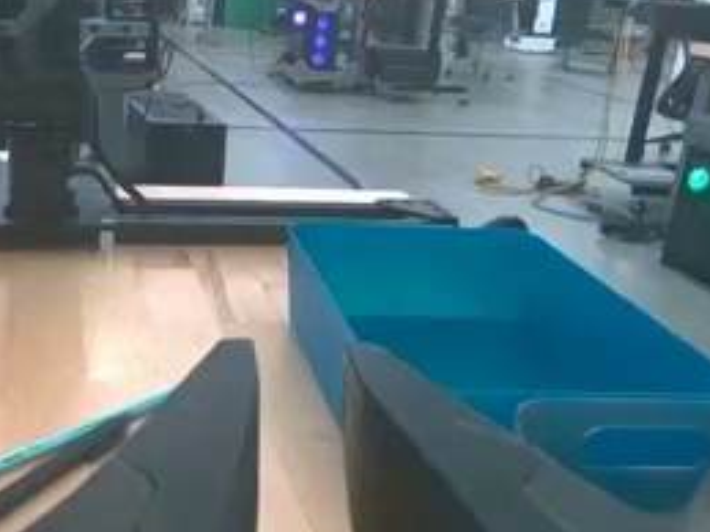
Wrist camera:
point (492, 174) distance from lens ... 4.34 m
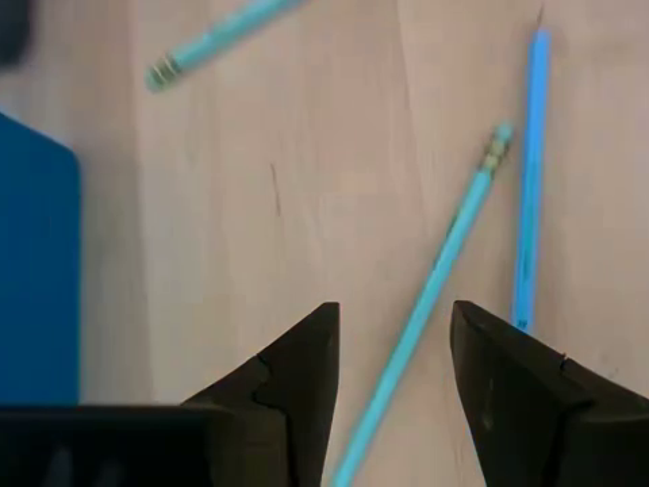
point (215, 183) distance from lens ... 0.22 m
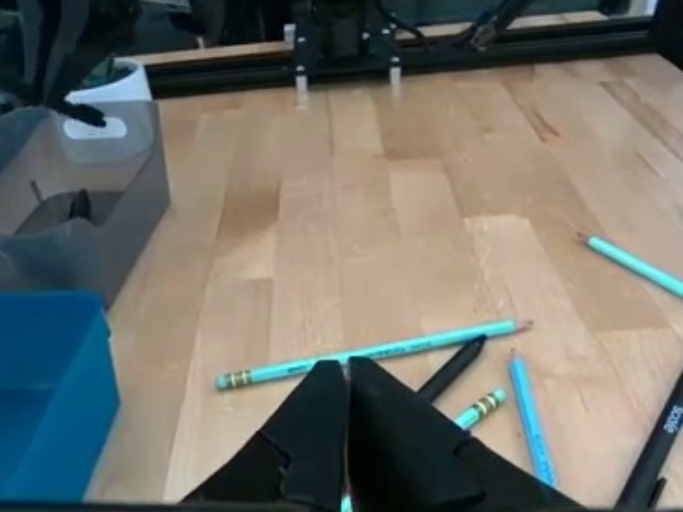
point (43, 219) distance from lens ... 0.49 m
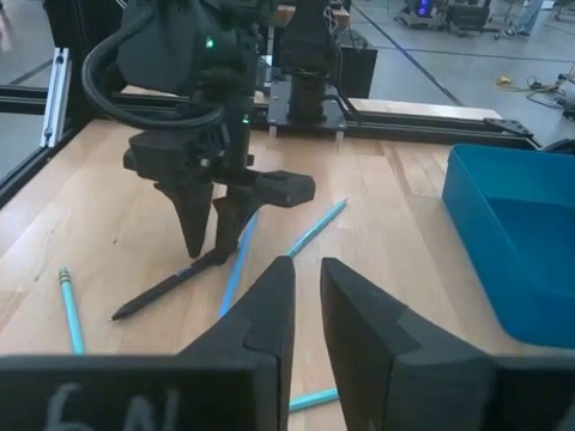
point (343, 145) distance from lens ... 0.61 m
